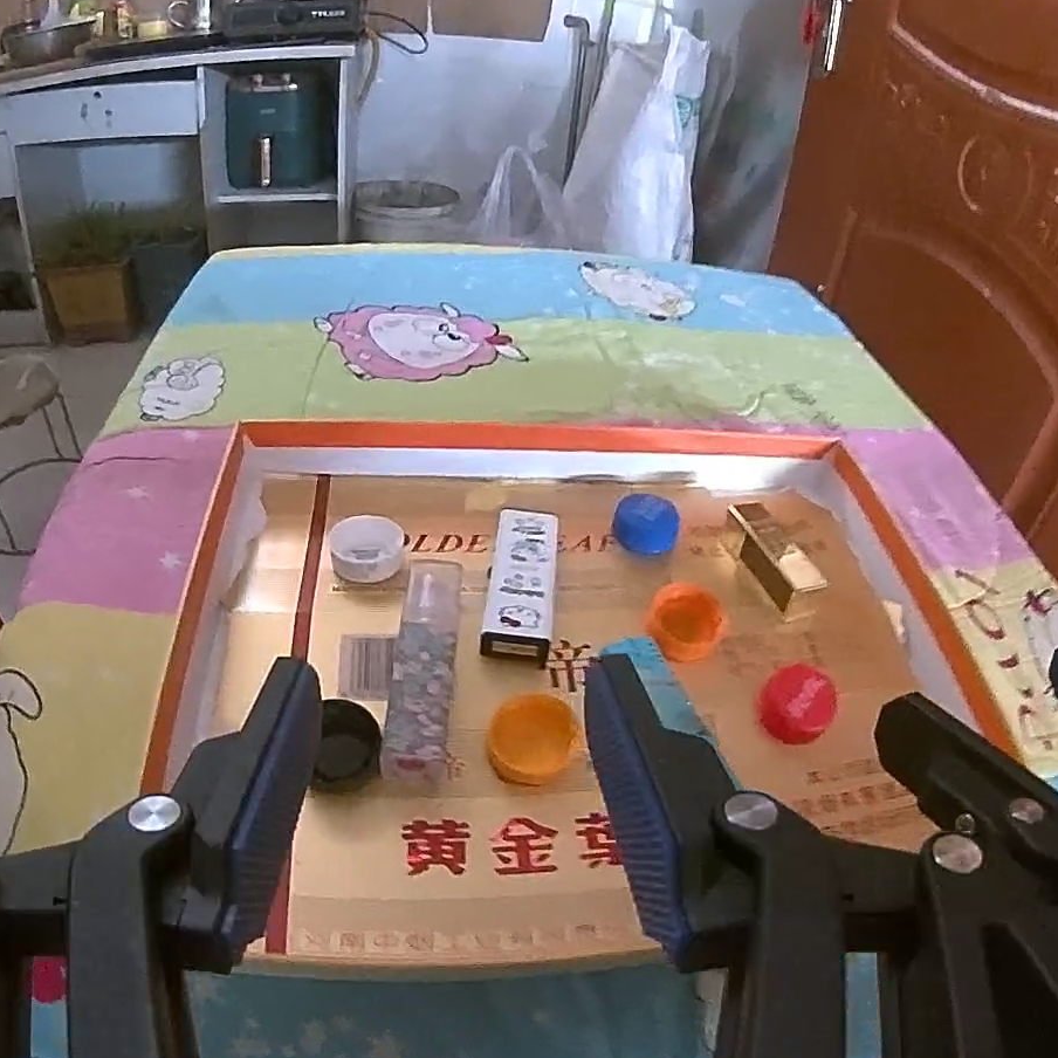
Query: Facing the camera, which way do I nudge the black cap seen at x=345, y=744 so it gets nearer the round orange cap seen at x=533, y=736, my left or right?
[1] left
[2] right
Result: 1
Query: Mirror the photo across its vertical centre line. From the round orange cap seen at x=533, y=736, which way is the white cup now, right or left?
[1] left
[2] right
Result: 2
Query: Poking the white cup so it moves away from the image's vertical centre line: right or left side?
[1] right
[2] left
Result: 1
